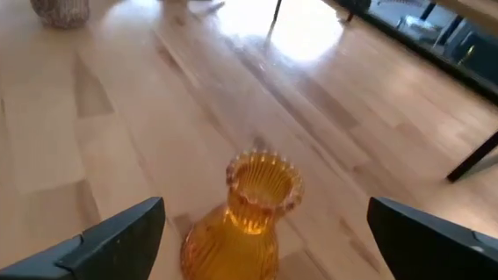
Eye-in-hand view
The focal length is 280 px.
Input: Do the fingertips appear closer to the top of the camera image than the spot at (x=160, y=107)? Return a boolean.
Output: false
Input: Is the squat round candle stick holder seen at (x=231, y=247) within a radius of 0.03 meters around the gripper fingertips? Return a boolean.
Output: false
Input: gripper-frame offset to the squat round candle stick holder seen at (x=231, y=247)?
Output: left by 0.018 meters, then down by 0.042 meters, then forward by 0.029 meters
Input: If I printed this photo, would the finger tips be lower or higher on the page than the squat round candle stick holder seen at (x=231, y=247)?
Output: higher
